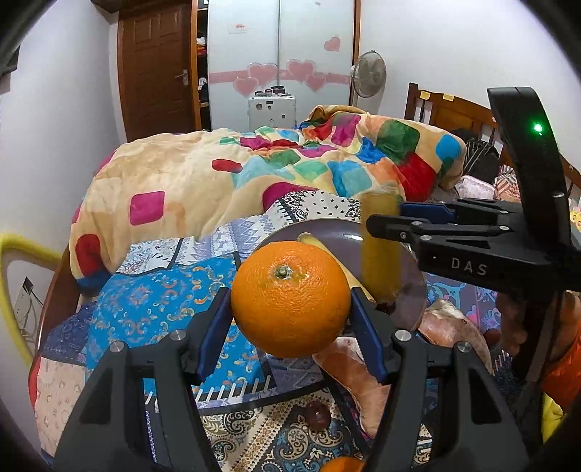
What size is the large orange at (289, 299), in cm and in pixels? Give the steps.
True size ≈ 5.7 cm
Opposite edges: (231, 299), (350, 299)
Apparent size = 350 - 231 = 119 px
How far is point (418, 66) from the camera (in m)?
1.10
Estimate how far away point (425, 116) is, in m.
1.23
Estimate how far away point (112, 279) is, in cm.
26.3
